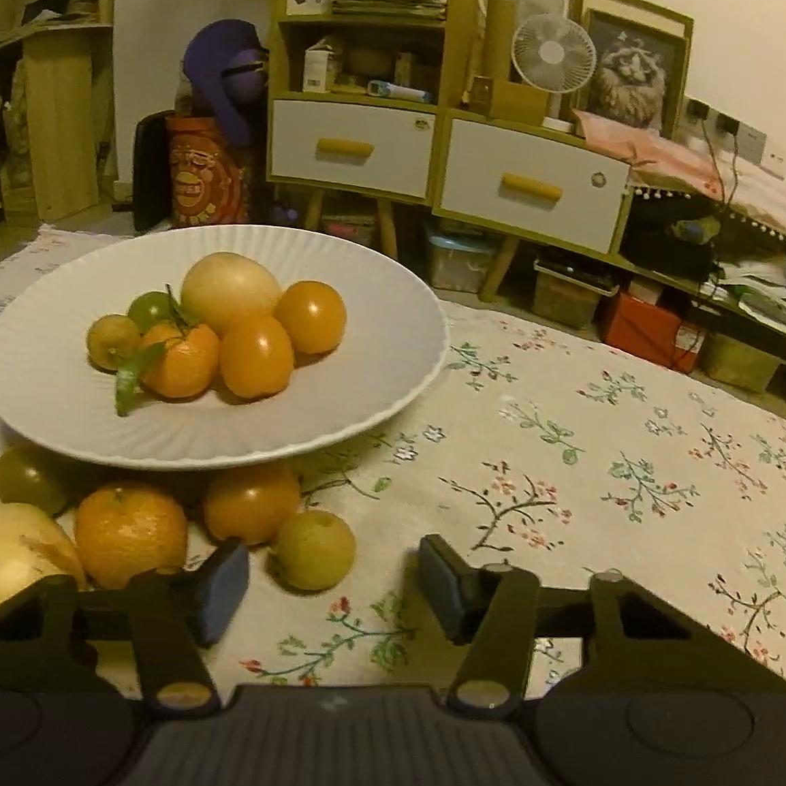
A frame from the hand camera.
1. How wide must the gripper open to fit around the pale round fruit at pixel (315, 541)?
0.025 meters
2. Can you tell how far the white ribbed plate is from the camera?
0.188 meters
